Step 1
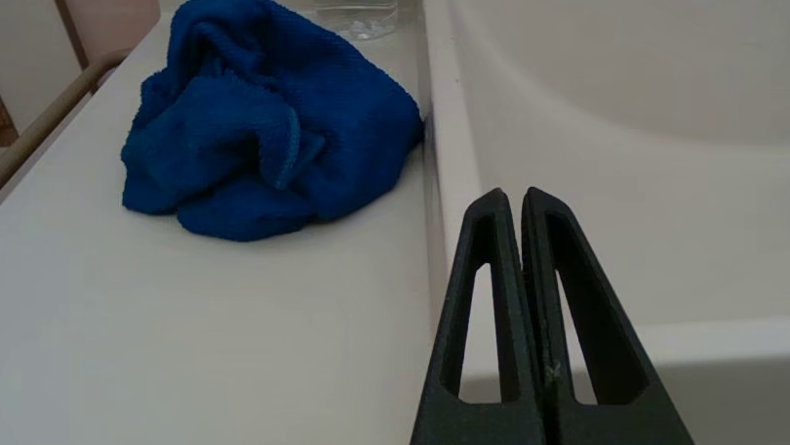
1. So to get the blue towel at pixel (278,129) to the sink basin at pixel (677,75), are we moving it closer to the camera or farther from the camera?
farther
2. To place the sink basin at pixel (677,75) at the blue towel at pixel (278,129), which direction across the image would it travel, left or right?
left
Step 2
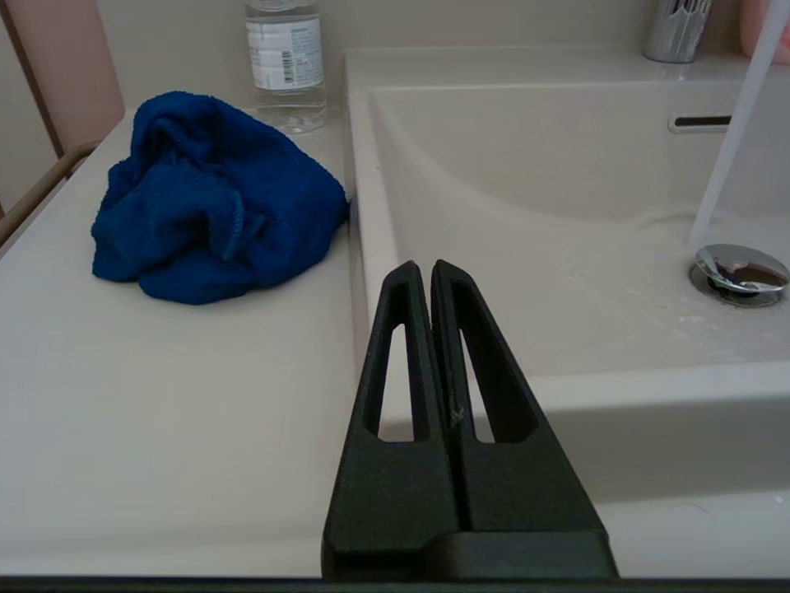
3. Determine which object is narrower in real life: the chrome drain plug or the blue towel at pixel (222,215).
the chrome drain plug
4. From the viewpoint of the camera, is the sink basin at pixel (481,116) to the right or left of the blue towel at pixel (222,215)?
right
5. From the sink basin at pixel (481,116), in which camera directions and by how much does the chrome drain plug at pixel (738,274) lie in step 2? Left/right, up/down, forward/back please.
right 199 mm, then down 135 mm, then back 29 mm
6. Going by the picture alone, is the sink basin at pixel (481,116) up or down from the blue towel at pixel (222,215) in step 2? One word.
up
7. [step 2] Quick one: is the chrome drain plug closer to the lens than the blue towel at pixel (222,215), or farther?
farther
